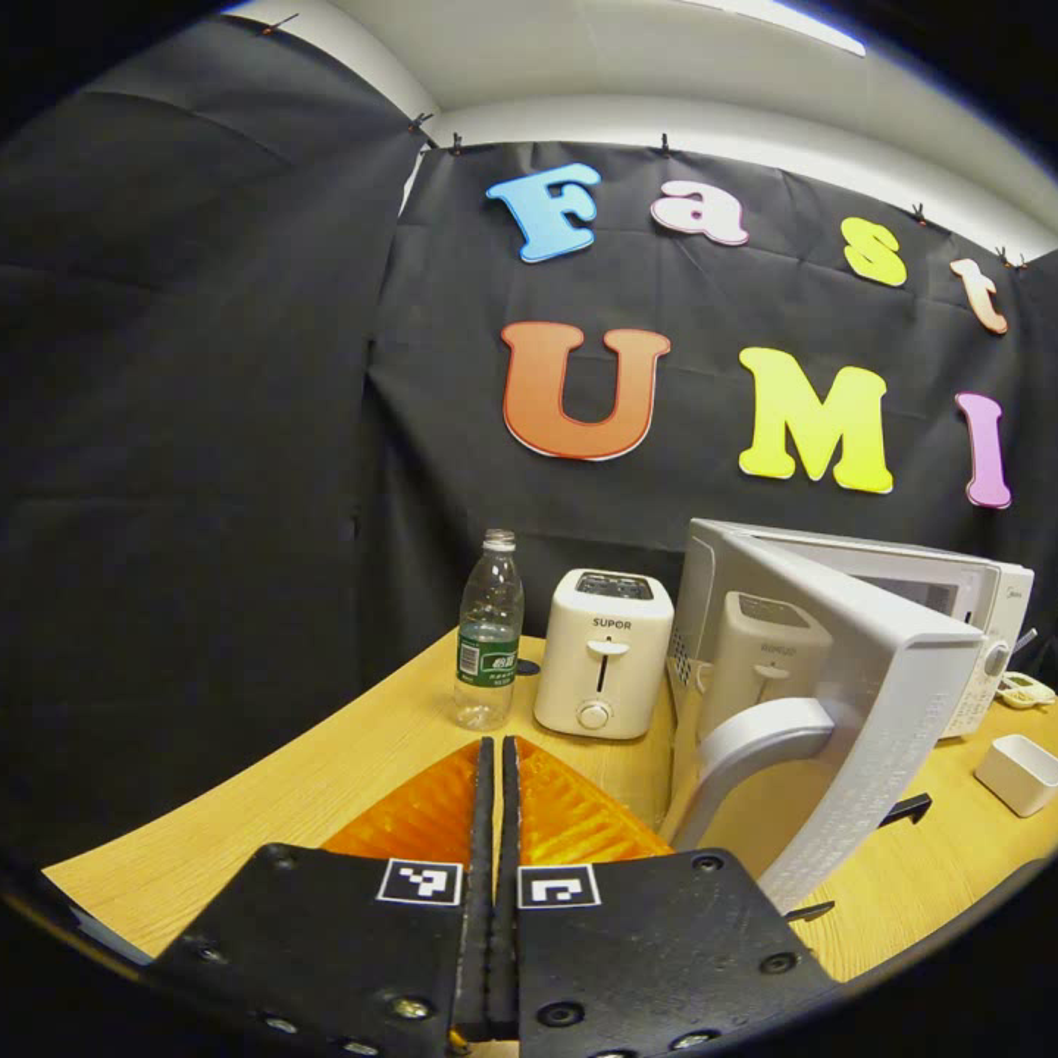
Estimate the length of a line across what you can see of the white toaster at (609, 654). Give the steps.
Physical span ≈ 10.8 cm
Opposite edges: (545, 644), (663, 663)
Span in pixels = sqrt((663 - 545)^2 + (663 - 644)^2) = 120 px
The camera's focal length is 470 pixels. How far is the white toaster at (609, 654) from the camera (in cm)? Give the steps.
Depth = focal length * physical span / span in pixels = 470 * 10.8 / 120 = 42.3 cm
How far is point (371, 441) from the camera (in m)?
0.780
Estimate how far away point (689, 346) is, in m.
0.755
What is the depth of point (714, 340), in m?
0.749
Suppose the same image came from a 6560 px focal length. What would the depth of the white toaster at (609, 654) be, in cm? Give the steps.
Depth = focal length * physical span / span in pixels = 6560 * 10.8 / 120 = 590.4 cm
